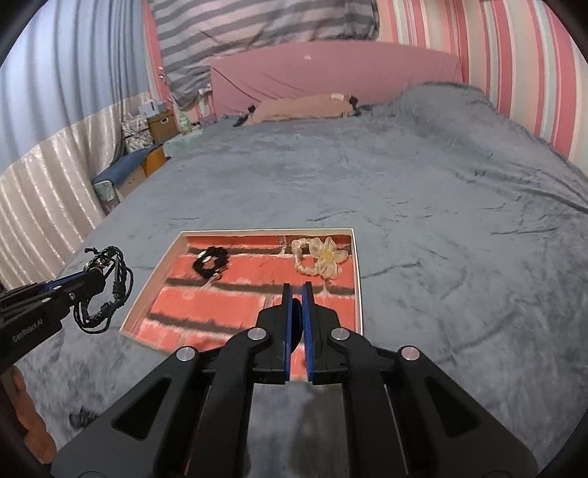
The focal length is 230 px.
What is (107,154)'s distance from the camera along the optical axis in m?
1.37

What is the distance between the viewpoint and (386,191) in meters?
0.51

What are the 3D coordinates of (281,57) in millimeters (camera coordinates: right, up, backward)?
(-92, 1292, -1295)

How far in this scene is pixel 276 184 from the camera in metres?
0.59

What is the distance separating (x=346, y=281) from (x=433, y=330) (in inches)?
5.80

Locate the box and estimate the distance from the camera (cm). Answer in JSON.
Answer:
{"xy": [208, 305], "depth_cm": 31.6}

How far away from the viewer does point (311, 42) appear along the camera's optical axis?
1226mm

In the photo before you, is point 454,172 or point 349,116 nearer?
point 454,172

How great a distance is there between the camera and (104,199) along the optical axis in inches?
48.46

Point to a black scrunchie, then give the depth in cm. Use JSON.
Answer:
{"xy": [211, 262], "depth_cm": 38.8}

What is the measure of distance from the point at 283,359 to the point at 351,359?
0.072ft

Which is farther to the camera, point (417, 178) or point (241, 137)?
point (241, 137)

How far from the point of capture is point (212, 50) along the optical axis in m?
1.28

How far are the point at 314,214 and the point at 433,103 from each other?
110.8 cm

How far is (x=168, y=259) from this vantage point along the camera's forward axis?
37.9cm

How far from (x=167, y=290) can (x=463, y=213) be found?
618 mm

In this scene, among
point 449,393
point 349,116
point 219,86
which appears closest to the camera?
point 449,393

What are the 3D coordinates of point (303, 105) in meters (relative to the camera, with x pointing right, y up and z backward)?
(0.059, 0.854, -1.343)

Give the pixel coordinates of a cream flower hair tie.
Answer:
(319, 259)

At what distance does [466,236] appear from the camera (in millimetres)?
349
